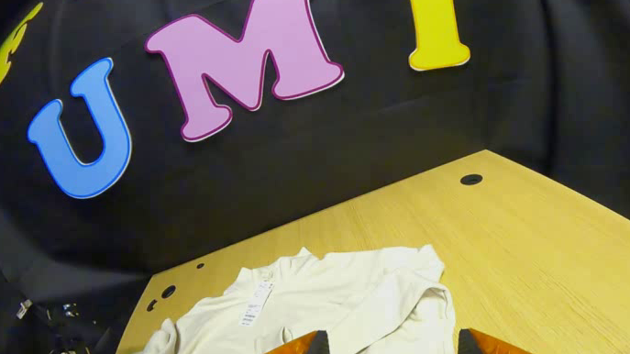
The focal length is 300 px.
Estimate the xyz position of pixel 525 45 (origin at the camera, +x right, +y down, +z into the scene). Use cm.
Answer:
(53.0, -43.7, 57.1)

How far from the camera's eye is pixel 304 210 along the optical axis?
75.9cm

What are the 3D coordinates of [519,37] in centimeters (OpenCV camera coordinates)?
(50.5, -45.7, 56.4)

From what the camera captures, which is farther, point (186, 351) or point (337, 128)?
point (337, 128)

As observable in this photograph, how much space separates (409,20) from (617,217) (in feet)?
2.04

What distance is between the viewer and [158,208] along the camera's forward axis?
2.241ft

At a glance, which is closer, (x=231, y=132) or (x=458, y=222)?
(x=458, y=222)

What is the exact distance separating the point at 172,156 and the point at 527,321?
0.73 m

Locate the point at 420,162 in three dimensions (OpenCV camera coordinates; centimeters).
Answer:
(27.6, -4.6, 74.3)

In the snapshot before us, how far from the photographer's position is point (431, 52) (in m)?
0.59

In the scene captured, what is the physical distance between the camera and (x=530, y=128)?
667mm

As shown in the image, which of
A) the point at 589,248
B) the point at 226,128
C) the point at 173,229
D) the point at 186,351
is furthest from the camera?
the point at 173,229

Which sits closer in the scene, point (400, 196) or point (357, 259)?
point (357, 259)

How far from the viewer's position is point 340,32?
0.55 metres

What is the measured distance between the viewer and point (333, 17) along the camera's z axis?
0.53 m

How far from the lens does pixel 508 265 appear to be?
0.34m

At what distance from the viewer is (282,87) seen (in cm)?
59.1

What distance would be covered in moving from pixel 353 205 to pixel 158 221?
52.8cm

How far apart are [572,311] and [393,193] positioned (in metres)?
0.53

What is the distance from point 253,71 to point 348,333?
55.0 centimetres

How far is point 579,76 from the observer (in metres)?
0.49

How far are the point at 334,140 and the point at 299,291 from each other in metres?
0.38

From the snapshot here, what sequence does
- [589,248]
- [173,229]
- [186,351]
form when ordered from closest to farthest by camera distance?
1. [589,248]
2. [186,351]
3. [173,229]
